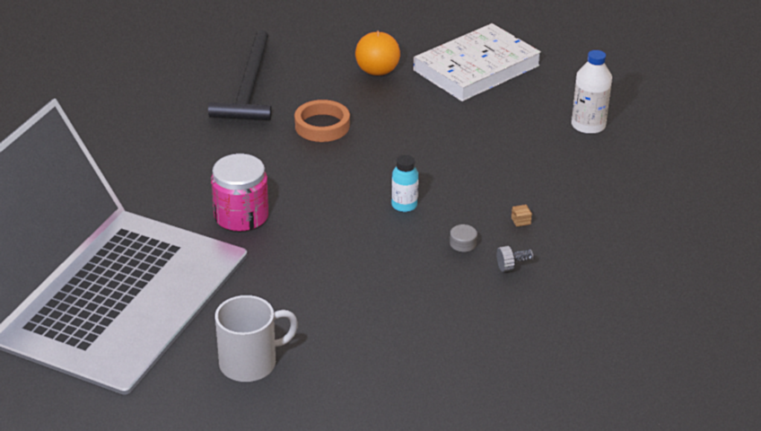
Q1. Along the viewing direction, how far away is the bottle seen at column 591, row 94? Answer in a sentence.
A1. From the viewpoint of this photo, the bottle seen at column 591, row 94 is 2.48 m away.

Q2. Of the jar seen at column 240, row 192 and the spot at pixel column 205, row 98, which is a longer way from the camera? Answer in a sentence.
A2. Of the jar seen at column 240, row 192 and the spot at pixel column 205, row 98, the more remote from the camera is the spot at pixel column 205, row 98.

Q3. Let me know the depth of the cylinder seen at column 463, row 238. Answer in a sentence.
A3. In camera coordinates, the cylinder seen at column 463, row 238 has a depth of 2.25 m.

